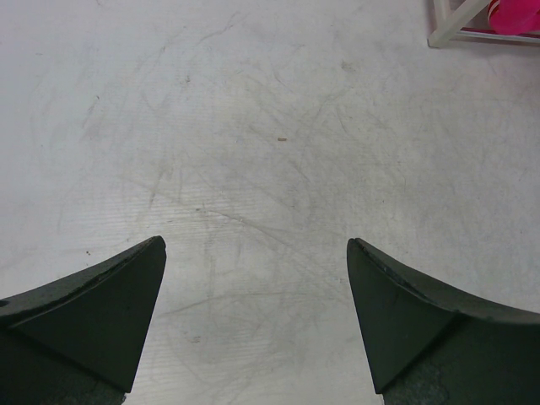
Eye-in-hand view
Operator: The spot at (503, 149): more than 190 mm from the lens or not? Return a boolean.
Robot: true
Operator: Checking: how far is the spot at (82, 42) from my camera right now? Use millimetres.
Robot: Roughly 351 mm from the viewpoint.
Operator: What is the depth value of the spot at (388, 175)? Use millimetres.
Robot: 396 mm from the camera.
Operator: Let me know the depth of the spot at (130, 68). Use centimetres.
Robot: Around 35.7 cm.
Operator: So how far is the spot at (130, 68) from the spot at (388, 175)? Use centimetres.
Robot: It comes to 31.7 cm.
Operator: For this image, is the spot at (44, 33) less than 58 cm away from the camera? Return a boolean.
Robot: true
